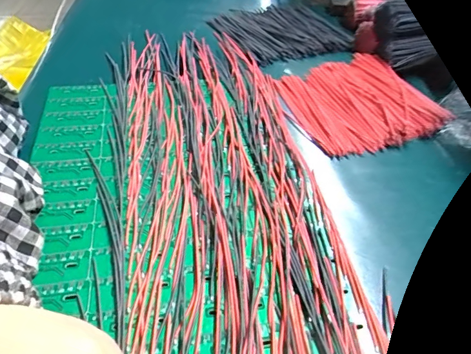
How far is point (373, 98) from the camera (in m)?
0.33
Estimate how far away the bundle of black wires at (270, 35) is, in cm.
43.6
